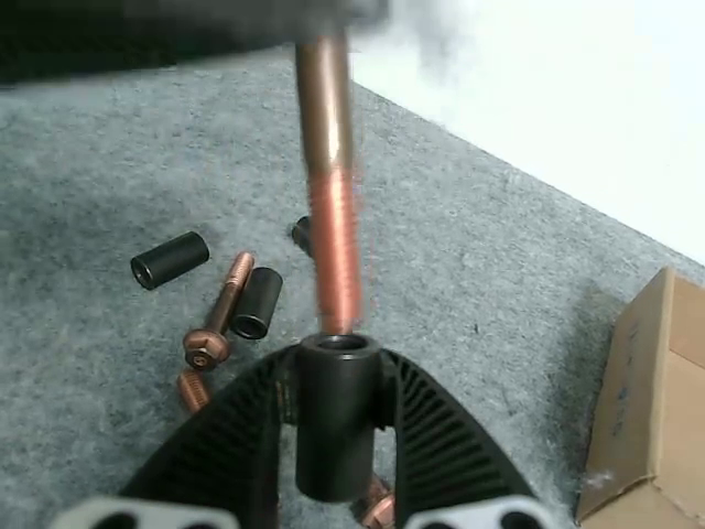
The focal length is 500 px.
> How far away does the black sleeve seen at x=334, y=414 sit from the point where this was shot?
0.113 m
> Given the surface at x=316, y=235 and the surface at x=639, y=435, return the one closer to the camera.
the surface at x=316, y=235
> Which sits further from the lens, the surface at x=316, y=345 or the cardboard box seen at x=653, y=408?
the cardboard box seen at x=653, y=408
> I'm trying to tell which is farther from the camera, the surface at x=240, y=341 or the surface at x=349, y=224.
the surface at x=240, y=341
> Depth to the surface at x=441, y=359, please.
0.261 m
